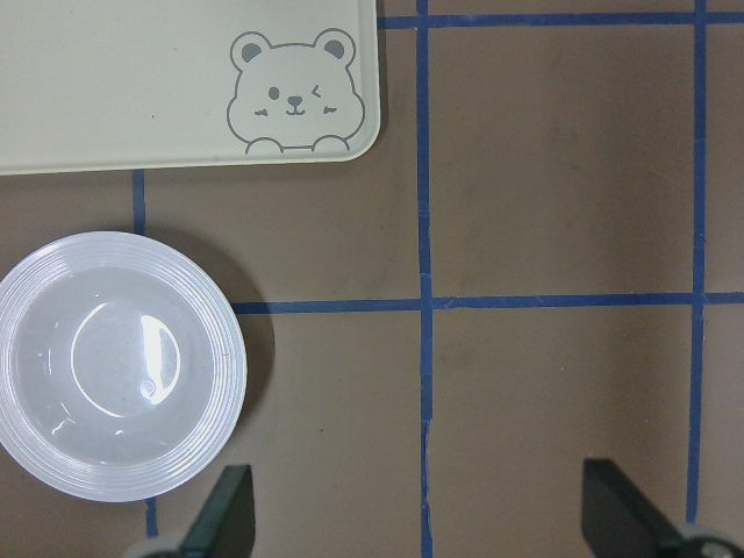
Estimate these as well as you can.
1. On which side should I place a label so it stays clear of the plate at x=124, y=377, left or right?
right
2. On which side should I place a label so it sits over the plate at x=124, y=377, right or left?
left
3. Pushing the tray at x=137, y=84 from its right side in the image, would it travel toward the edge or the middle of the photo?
the edge
